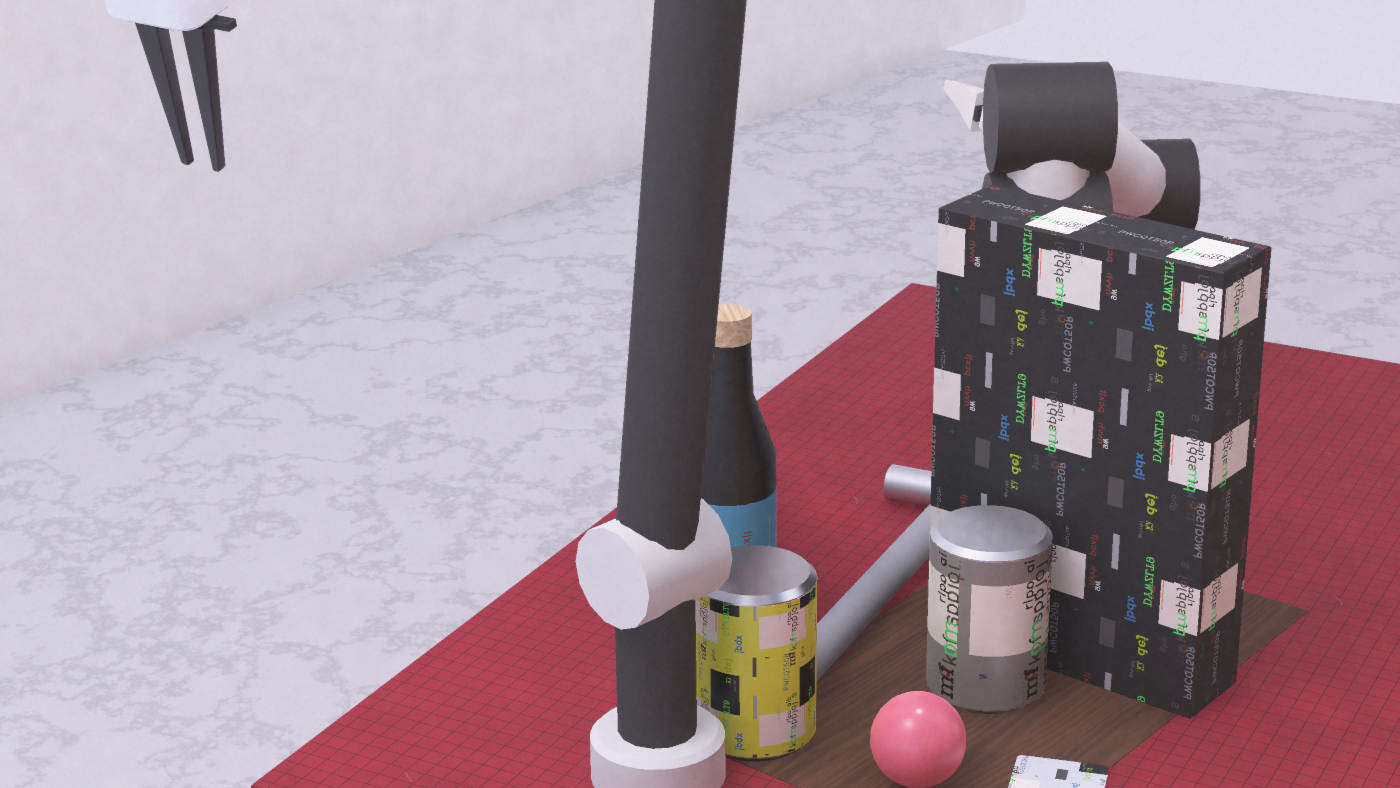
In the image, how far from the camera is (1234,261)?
4.653 ft

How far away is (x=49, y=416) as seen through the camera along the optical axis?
4.222 meters

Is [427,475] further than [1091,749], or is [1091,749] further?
[427,475]

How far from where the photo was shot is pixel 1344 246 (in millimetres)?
4958

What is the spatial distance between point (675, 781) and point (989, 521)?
0.261 metres

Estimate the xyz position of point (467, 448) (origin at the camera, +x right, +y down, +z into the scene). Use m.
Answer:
(-0.381, 0.089, 4.079)

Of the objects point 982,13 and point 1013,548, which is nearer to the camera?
point 1013,548

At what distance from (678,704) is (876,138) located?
4.356 m

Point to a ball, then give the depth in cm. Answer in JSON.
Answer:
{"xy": [918, 739], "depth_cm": 141.2}

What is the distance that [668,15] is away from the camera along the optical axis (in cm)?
123.3

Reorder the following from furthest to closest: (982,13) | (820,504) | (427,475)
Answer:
(982,13) → (427,475) → (820,504)

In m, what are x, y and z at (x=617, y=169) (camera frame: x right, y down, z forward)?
(-0.181, -0.493, 5.459)

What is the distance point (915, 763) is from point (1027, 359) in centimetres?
26.1

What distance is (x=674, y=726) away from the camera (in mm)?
1418

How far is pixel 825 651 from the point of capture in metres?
1.554

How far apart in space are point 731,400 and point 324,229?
132.52 inches

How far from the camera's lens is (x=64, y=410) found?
4.246 metres

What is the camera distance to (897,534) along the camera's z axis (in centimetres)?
175.7
